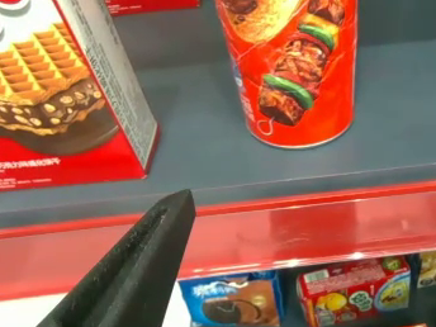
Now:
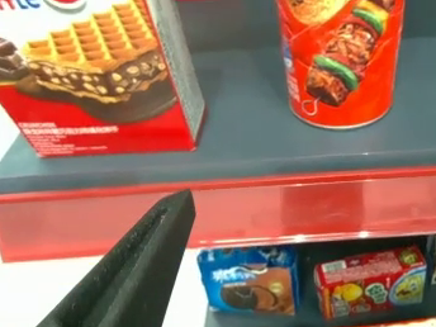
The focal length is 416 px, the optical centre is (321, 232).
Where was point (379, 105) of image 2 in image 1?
[338, 122]
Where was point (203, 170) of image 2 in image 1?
[154, 200]
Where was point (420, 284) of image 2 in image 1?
[405, 290]
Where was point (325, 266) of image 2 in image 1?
[307, 277]
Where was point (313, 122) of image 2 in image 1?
[270, 142]
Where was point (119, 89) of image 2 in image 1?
[54, 120]
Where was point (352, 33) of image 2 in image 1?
[301, 50]
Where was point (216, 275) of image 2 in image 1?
[196, 291]
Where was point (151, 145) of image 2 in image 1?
[98, 175]
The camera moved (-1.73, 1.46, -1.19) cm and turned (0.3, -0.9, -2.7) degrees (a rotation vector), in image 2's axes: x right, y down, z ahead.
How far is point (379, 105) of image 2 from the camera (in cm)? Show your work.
Match in image 1: (338, 122)
Lens distortion: small
Without the rotation = (338, 122) rotated by (-0.3, 0.9, 2.7) degrees = (350, 125)
Disparity in x = 350 - 379 = -29 px
Pixels from centre = 350 - 321 = 29 px
Depth = (focal length · move right - pixels from centre · move ahead) / disparity = (416 · (-1.73) - 29 · (-1.19)) / (-29) = (-719.68 - (-34.51)) / (-29) = -685.17 / (-29) = 23.6 cm
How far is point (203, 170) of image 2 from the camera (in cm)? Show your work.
Match in image 1: (154, 200)
Lens distortion: small
Without the rotation = (154, 200) rotated by (-0.3, 0.9, 2.7) degrees = (163, 195)
Disparity in x = 163 - 203 = -40 px
Pixels from centre = 163 - 321 = -158 px
Depth = (focal length · move right - pixels from centre · move ahead) / disparity = (416 · (-1.73) - (-158) · (-1.19)) / (-40) = (-719.68 - 188.02) / (-40) = -907.7 / (-40) = 22.7 cm
